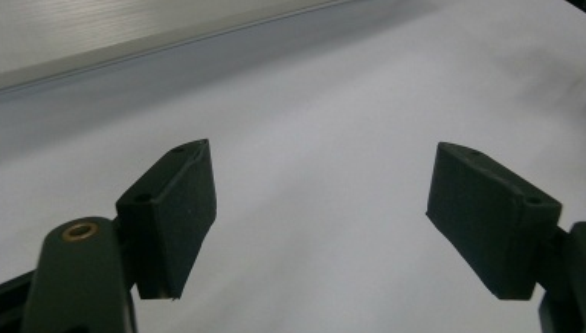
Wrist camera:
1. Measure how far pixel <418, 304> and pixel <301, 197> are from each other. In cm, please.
8.3 centimetres.
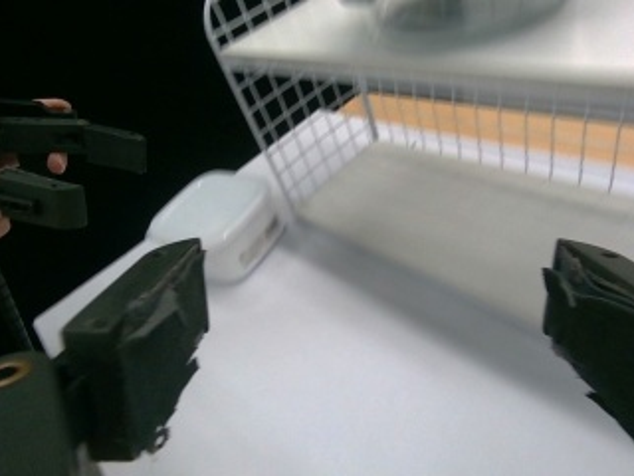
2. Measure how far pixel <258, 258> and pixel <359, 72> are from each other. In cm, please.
24.9 centimetres.
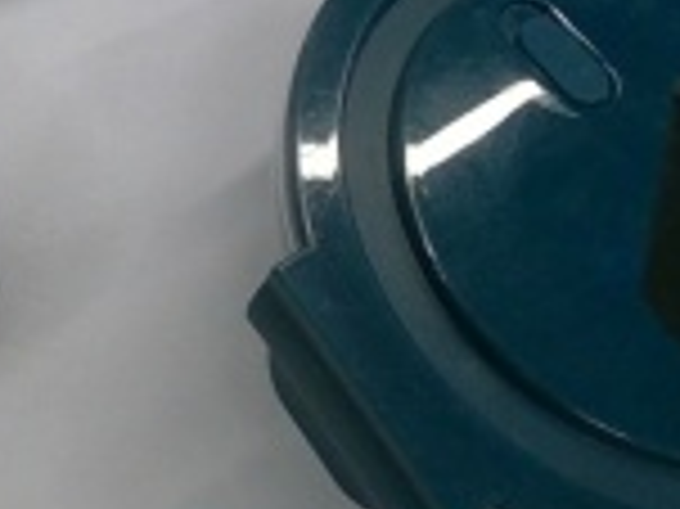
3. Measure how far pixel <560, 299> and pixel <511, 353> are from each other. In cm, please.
1.5 centimetres.
